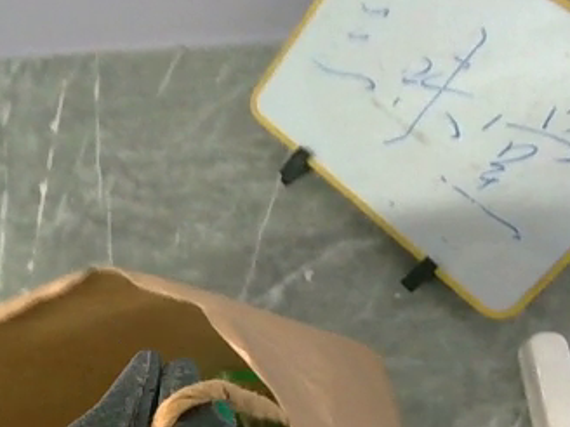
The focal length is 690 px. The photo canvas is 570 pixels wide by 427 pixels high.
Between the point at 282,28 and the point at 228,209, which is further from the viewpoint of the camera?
the point at 282,28

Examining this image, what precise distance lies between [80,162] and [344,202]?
0.855 ft

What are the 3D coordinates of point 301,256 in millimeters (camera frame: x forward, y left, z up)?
(611, -13, -38)

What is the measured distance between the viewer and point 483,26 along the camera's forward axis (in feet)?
1.856

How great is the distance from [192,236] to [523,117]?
288 mm

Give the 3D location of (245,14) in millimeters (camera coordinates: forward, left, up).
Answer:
(698, 41, 195)

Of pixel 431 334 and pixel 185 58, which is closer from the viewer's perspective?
pixel 431 334

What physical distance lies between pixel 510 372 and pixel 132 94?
0.439 m

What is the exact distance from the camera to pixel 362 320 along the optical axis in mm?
581

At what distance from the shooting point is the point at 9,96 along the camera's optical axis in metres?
0.710

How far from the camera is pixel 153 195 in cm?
64.6

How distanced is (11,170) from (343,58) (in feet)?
1.113

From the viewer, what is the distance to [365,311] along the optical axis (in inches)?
23.04

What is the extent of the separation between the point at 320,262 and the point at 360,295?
1.78 inches

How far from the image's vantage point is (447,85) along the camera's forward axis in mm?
576

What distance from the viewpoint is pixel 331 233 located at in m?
0.620

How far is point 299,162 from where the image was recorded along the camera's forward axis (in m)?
0.617

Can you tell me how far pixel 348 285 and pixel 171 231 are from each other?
0.552ft

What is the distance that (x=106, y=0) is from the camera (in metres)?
0.677

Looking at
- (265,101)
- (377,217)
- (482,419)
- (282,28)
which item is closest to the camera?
(482,419)

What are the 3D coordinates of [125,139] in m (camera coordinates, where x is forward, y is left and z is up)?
(0.676, 0.158, 0.073)

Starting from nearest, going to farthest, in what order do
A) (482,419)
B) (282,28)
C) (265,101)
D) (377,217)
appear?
(482,419) < (377,217) < (265,101) < (282,28)
